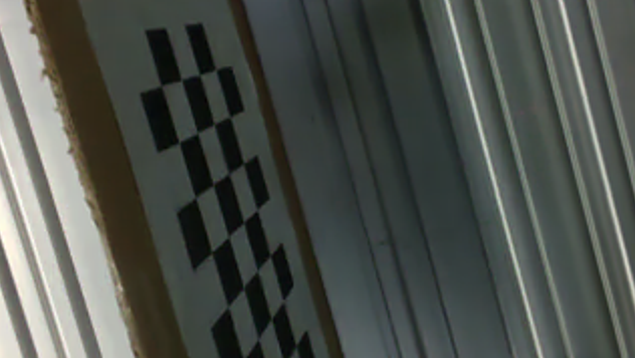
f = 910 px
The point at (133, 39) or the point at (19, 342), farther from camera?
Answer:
The point at (19, 342)
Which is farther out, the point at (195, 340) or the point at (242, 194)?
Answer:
The point at (242, 194)
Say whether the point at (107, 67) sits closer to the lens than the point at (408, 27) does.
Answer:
Yes
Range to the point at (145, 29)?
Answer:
44 centimetres
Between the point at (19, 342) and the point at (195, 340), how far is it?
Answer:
25 centimetres
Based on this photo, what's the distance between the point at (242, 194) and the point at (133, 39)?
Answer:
13 centimetres
